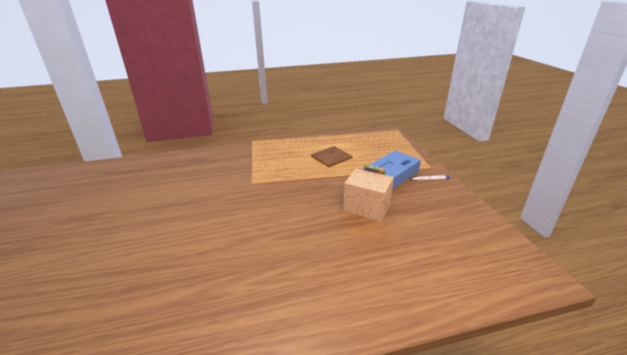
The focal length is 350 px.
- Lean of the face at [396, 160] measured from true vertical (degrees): 89
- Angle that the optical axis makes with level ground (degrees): 32
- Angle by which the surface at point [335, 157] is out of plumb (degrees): 89
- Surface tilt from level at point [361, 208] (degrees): 90
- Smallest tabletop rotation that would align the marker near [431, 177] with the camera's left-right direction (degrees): 4
